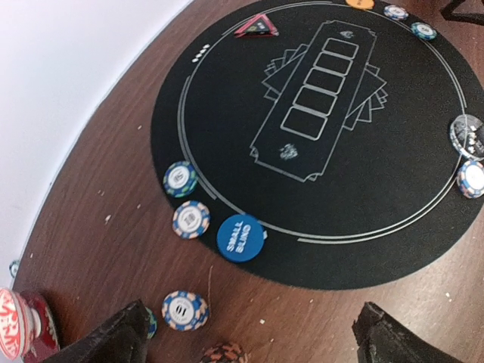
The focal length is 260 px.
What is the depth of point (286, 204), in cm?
25.6
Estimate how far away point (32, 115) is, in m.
0.307
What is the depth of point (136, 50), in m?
0.426
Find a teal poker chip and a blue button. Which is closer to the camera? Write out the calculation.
Teal poker chip: at (180, 179), depth ≈ 28.3 cm
Blue button: at (240, 234), depth ≈ 25.3 cm
Depths: 25.3 < 28.3
Closer: blue button
